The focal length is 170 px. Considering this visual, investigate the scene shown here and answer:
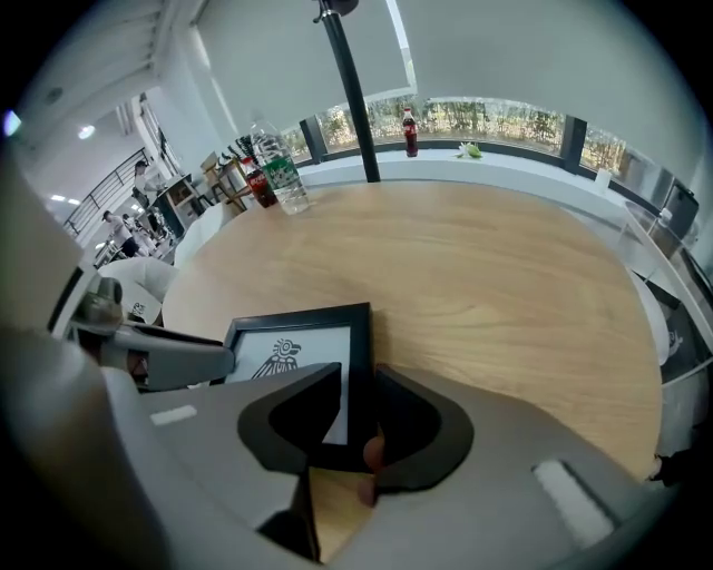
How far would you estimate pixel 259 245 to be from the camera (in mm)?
288

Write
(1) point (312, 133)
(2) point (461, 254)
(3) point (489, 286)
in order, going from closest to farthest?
1. (3) point (489, 286)
2. (2) point (461, 254)
3. (1) point (312, 133)

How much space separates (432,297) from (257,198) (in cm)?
53.4

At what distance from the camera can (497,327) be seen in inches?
4.02

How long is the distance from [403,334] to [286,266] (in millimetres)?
172

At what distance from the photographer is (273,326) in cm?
13.6

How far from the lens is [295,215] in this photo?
1.098ft

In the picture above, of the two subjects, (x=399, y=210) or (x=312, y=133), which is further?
(x=312, y=133)

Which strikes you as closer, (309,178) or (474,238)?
(474,238)

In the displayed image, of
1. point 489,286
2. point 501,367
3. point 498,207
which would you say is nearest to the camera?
point 501,367

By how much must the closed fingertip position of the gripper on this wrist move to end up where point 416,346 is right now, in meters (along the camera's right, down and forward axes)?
(0.049, -0.006, 0.006)

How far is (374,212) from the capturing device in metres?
0.253

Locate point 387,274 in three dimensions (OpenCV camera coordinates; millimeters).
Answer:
(29, -6, 164)

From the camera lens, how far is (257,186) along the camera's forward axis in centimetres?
40.1

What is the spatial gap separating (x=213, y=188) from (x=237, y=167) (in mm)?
857

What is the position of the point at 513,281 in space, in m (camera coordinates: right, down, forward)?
(0.141, 0.000, 0.120)

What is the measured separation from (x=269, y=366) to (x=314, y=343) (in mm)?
46

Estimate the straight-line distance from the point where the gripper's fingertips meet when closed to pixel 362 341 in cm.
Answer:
1.7

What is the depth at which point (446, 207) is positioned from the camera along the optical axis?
218 mm

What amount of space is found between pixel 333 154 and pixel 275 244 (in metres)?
1.230

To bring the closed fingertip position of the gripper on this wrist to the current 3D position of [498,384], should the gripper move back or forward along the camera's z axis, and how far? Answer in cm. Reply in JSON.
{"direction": "back", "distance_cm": 2.8}

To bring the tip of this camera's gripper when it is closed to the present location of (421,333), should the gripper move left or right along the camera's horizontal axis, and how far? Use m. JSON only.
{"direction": "right", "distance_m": 0.054}

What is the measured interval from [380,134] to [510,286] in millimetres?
1232

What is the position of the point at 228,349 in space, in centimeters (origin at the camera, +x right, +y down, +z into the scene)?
(-11.5, 6.1, 12.3)

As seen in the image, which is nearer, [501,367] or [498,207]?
[501,367]

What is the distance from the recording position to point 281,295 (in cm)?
18.2

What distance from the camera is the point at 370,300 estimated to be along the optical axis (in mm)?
149
